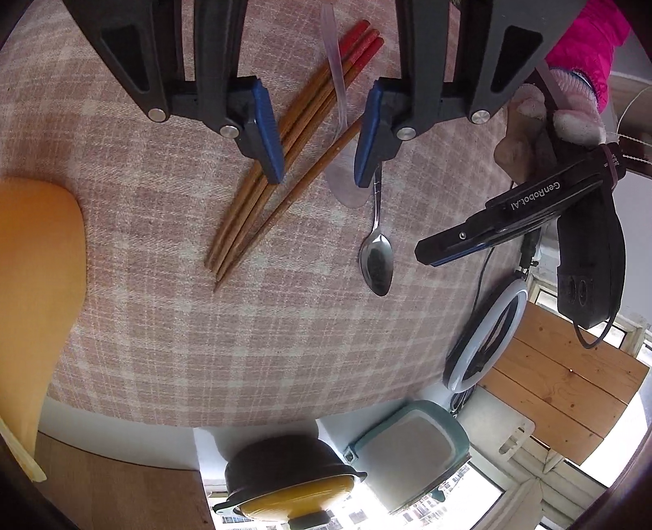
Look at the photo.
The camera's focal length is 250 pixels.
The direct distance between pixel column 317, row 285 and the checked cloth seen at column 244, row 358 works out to 86 millimetres.
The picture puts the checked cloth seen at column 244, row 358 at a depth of 182 millimetres.
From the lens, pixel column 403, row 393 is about 314 millimetres away.
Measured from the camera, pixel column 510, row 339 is 427 millimetres away.
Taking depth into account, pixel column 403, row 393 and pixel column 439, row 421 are 75 millimetres apart.
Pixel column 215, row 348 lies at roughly 169 millimetres from the camera.
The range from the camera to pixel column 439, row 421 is 264 millimetres.
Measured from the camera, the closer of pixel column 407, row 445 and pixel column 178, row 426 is pixel column 178, row 426.
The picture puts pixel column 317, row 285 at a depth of 192 millimetres.
